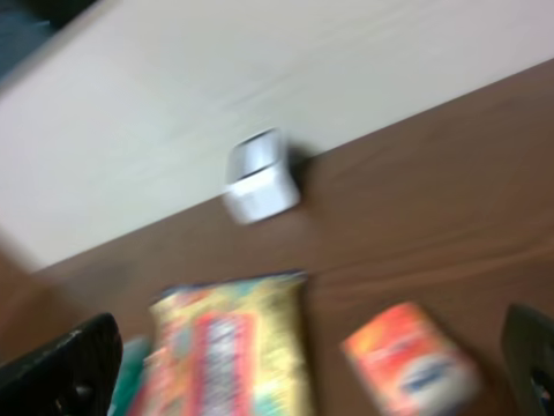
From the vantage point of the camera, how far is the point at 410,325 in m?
0.237

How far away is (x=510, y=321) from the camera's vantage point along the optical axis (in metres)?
0.087

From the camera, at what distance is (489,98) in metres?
0.447

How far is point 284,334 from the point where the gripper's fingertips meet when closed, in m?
0.212

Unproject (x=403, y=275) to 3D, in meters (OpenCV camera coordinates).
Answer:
(0.107, 0.057, 0.309)

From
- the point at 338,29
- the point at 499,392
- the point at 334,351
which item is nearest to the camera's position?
the point at 499,392

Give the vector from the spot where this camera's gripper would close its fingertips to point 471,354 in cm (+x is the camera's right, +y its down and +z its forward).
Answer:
(11.6, 5.8, 13.2)

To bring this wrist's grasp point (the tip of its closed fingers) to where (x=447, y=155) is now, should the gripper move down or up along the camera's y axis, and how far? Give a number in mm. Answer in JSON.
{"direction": "up", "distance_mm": 94}

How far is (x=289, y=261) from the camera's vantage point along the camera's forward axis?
0.416m

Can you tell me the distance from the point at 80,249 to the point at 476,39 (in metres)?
0.906

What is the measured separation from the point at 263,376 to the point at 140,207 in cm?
57.8

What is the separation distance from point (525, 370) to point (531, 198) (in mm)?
267

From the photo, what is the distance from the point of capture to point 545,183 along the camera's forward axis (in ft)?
0.978

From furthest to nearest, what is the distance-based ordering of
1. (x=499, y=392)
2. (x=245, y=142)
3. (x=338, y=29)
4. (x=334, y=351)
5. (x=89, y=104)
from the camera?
(x=89, y=104), (x=245, y=142), (x=338, y=29), (x=334, y=351), (x=499, y=392)

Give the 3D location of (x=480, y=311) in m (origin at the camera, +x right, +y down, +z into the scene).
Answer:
(0.139, 0.071, 0.245)

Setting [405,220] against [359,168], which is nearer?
[405,220]

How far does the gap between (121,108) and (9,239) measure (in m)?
0.568

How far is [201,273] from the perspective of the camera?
0.510m

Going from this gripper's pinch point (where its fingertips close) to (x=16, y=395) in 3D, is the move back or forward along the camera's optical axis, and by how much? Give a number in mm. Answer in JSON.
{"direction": "back", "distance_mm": 30}

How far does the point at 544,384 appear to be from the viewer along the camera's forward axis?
78 mm

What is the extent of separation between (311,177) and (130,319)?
1.036 feet

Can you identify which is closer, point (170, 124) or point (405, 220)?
point (405, 220)

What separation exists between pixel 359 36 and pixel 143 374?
18.51 inches

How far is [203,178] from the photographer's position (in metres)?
0.696

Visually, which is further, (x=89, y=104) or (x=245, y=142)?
(x=89, y=104)

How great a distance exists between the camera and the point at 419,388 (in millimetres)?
206

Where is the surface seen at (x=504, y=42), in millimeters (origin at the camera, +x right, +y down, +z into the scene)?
(285, -207, 444)
